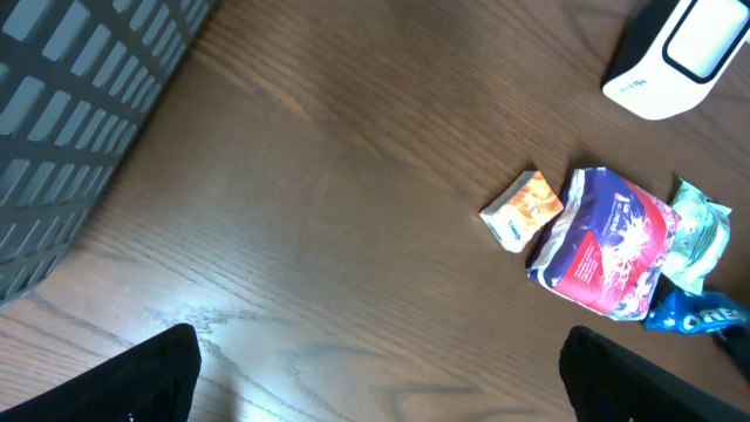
Relative to the hand, does the orange snack packet fall on the left or right?
=> Right.
Range to the orange snack packet?
=> Roughly 38.3 cm.
